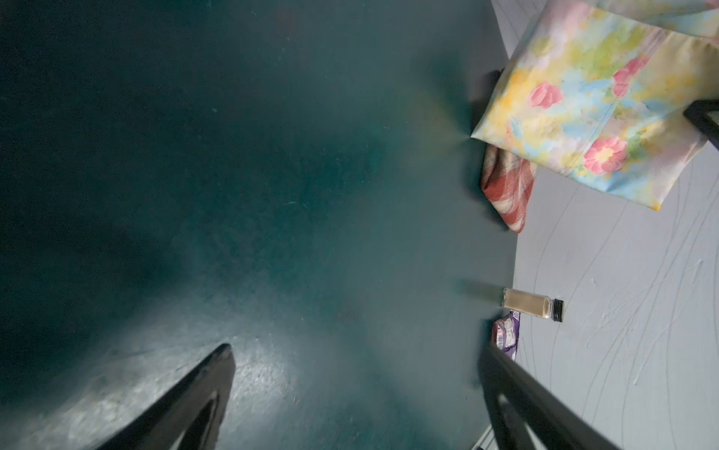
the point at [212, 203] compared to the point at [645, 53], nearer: point at [212, 203]
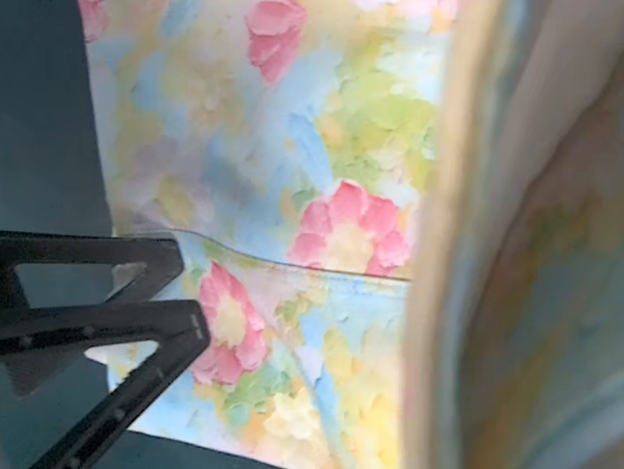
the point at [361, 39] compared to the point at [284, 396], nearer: point at [361, 39]
